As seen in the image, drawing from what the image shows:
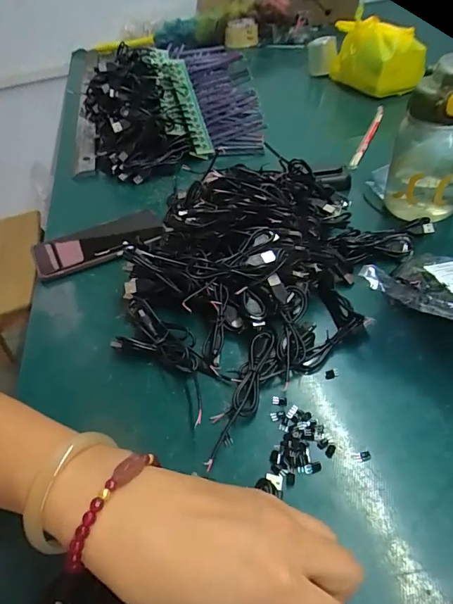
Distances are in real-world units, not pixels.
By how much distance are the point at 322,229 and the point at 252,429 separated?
23.7 centimetres

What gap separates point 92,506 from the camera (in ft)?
0.60

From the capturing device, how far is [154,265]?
0.42 metres

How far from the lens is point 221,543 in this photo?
178 millimetres

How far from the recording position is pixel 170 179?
2.094 feet

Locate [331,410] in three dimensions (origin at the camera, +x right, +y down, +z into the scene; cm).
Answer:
(8.6, 8.8, 33.2)

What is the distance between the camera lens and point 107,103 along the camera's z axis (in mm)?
671

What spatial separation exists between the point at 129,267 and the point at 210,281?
0.10 metres

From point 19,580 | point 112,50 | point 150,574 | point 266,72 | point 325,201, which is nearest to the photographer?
point 150,574

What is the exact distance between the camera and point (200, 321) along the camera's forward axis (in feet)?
1.34

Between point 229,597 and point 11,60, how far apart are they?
1186mm

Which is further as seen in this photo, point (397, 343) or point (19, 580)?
point (397, 343)

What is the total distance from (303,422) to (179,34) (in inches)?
43.74

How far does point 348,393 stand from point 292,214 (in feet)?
0.65

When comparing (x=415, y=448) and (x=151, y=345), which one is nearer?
(x=415, y=448)

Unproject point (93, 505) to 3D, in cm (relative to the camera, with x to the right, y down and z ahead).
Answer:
(-6.0, 9.2, 18.3)

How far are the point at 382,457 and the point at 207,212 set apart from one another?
30.3 cm

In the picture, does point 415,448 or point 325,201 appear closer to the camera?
point 415,448

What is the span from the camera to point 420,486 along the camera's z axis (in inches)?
11.32

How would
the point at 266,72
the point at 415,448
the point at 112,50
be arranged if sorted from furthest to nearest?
the point at 112,50 → the point at 266,72 → the point at 415,448

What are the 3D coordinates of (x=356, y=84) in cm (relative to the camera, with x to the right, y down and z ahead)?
(25.4, -42.3, 78.9)

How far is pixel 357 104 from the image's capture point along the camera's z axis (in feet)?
2.74

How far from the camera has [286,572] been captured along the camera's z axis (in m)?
0.17
